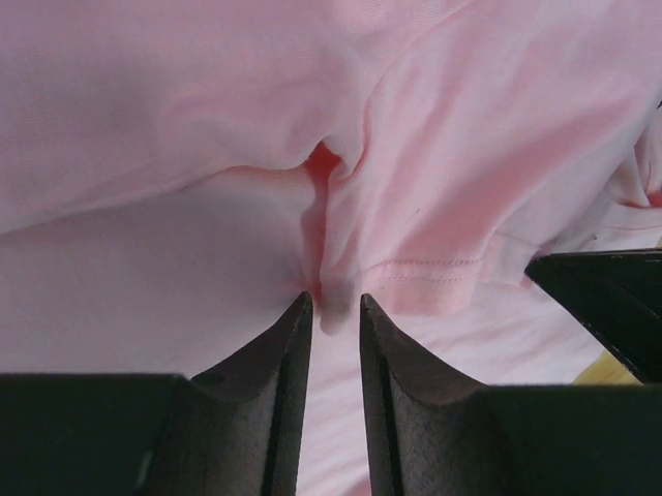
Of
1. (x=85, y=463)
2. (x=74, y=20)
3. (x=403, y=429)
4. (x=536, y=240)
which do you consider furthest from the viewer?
(x=536, y=240)

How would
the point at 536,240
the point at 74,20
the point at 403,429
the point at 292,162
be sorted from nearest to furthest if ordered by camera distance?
the point at 403,429 → the point at 74,20 → the point at 292,162 → the point at 536,240

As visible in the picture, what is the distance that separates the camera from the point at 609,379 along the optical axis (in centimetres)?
36.9

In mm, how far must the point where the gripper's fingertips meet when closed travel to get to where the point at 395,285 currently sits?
30

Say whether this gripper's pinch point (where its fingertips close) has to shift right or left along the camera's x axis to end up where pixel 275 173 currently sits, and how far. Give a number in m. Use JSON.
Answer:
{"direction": "left", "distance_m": 0.018}

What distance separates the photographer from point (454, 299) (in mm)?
166

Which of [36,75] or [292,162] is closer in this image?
[36,75]

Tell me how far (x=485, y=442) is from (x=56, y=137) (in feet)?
0.360

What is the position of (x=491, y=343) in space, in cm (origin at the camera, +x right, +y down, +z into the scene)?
(9.0, 5.4, 23.4)

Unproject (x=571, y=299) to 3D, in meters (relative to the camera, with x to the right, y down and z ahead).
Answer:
(0.113, 0.023, 0.194)

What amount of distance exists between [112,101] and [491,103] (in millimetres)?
123

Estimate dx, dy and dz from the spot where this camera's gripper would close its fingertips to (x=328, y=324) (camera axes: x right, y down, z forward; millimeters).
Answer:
(-3, 9, 11)

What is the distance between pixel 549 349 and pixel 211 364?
231 mm

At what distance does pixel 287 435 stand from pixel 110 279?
7.4 centimetres

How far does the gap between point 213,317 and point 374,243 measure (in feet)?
0.207

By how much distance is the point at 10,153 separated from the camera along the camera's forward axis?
0.092m

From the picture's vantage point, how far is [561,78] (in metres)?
0.153

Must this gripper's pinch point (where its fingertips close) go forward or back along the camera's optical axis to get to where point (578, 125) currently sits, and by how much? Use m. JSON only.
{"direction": "forward", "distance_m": 0.019}

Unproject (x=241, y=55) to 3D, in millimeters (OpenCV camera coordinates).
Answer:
(-25, -50, 103)

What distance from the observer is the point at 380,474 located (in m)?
0.078

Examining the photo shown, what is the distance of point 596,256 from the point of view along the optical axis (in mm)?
188

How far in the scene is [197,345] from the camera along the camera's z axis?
139 millimetres

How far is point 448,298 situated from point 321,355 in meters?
0.058

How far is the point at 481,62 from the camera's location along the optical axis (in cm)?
13.6

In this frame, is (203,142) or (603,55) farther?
(603,55)

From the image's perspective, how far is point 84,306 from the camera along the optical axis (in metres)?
0.115

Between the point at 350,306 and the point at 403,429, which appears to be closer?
the point at 403,429
